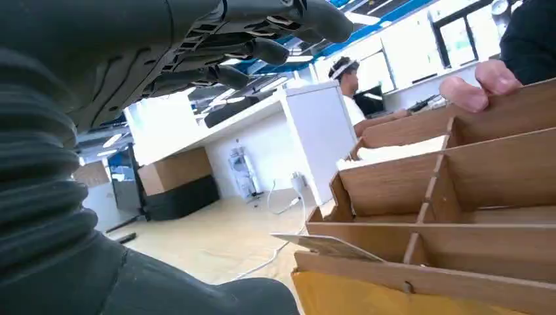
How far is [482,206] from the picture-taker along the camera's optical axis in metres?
0.198

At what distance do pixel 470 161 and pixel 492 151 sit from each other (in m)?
0.014

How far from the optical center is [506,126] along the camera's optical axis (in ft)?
0.716

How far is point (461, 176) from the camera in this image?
20.0 centimetres

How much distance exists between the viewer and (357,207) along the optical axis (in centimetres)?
26.9

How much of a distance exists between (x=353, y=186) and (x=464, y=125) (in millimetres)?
105

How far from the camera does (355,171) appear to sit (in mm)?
256

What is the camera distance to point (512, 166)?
180mm

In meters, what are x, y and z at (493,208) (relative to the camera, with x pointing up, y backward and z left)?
(-0.032, -0.194, -0.145)

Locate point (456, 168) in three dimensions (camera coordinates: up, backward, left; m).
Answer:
(-0.004, -0.201, -0.123)

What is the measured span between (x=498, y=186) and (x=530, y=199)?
0.018 metres

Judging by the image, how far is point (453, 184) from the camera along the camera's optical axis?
8.07 inches

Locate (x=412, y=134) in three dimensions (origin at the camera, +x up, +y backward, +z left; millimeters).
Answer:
(27, -264, -119)

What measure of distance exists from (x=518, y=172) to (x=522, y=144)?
0.74 inches

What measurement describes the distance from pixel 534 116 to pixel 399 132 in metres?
0.099

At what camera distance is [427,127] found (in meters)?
0.255

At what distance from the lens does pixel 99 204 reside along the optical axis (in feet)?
4.706

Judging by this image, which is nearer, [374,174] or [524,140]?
[524,140]

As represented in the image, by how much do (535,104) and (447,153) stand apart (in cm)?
7.5
